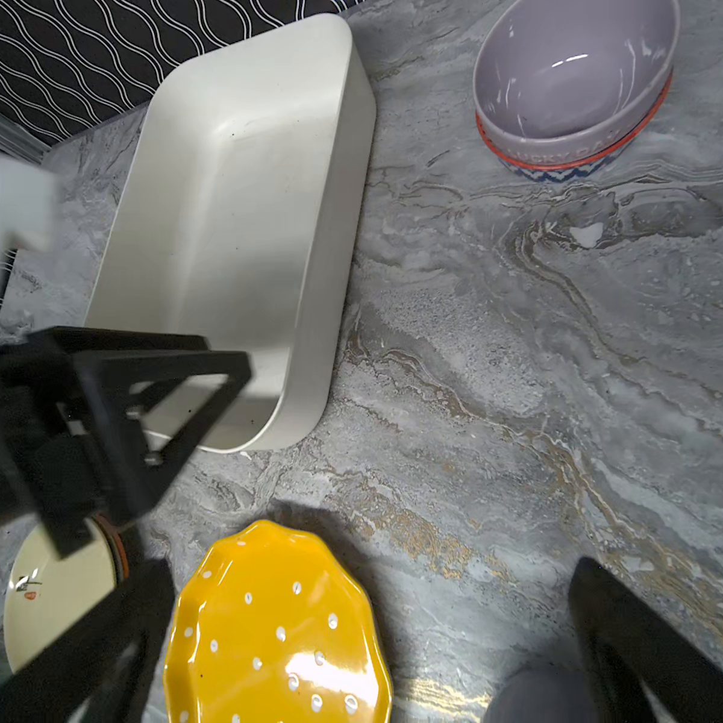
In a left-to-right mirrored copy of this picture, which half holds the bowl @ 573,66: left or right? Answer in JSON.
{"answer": "left"}
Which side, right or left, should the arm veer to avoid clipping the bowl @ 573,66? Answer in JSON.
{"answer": "left"}
